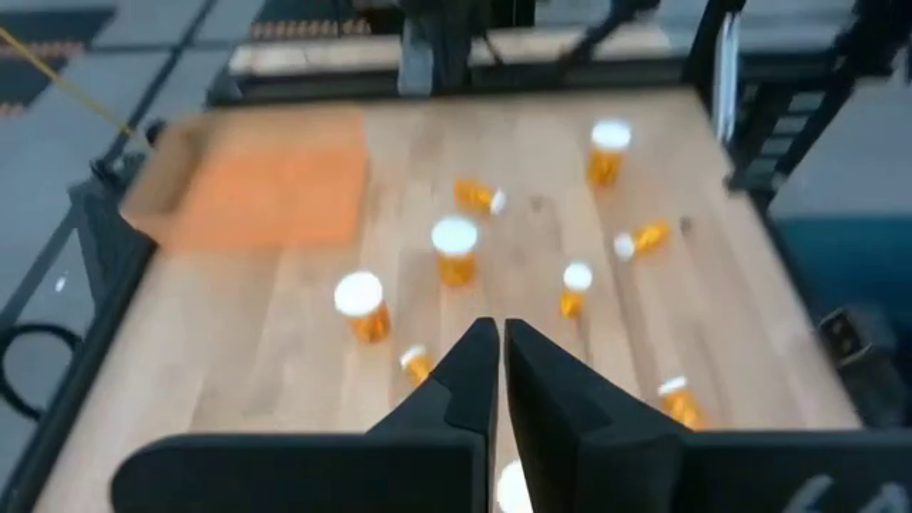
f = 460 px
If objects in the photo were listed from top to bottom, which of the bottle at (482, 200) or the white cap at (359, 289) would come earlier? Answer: the bottle
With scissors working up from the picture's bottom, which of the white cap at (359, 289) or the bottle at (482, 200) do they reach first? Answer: the white cap
